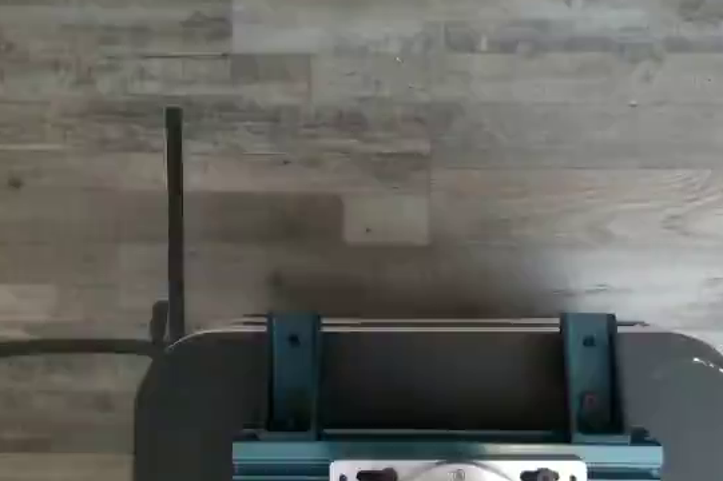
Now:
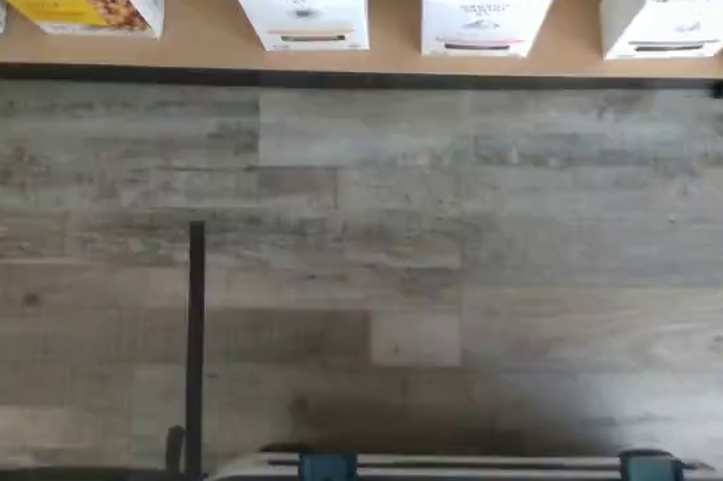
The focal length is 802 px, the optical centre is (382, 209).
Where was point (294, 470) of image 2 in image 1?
[263, 328]
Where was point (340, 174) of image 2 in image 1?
[313, 61]
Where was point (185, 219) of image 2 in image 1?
[161, 106]
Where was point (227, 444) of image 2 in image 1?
[209, 316]
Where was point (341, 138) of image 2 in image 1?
[313, 25]
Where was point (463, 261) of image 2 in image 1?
[432, 146]
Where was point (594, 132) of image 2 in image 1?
[561, 19]
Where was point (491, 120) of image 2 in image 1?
[461, 7]
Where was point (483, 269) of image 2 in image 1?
[451, 153]
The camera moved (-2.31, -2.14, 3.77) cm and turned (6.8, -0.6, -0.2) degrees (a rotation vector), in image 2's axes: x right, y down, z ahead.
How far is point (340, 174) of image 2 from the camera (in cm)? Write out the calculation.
Match in image 1: (313, 61)
Lens distortion: small
Corrected for the turn = (313, 61) rotated by (-6.8, 0.6, 0.2) degrees = (323, 158)
Shift in x = 323 − 340 = -17 px
Pixels from centre = 323 − 382 = -59 px
Depth = (focal length × move right − pixels from centre × move ahead) / shift = (802 × (-2.31) − (-59) × 3.77) / (-17) = (-1852.62 − (-222.43)) / (-17) = -1630.19 / (-17) = 95.9 cm
